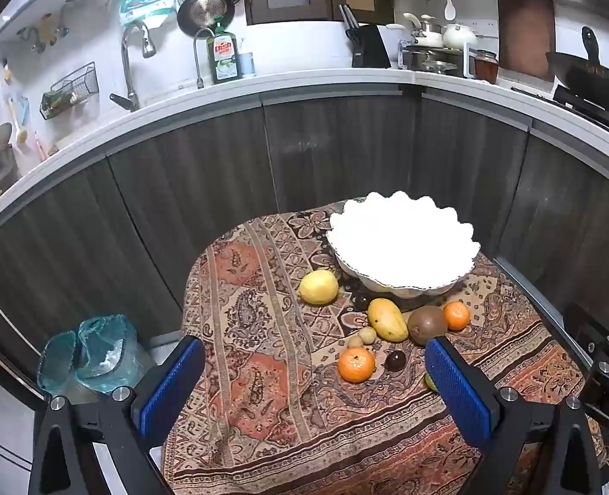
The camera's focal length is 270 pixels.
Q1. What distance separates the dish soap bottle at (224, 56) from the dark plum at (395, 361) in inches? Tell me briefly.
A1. They're about 42.5in apart.

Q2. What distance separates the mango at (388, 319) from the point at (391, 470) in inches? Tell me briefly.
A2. They're about 8.3in apart.

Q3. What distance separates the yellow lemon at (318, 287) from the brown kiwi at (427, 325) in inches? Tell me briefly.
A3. They're about 6.8in apart.

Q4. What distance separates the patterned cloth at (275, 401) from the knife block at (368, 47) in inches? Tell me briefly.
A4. They're about 50.3in apart.

